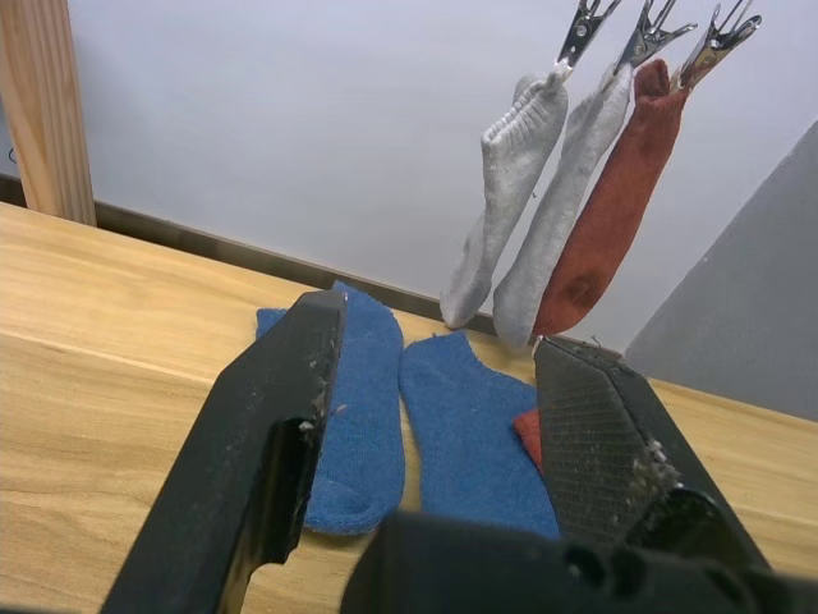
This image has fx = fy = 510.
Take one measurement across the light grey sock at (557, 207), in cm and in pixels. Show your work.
True size ≈ 17.4 cm
Edge pixels: (501, 337), (615, 77)
Size in pixels = sqrt((615 - 501)^2 + (337 - 77)^2) = 284 px
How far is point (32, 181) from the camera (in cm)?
32.7
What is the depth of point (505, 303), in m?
0.340
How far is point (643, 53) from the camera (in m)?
0.270
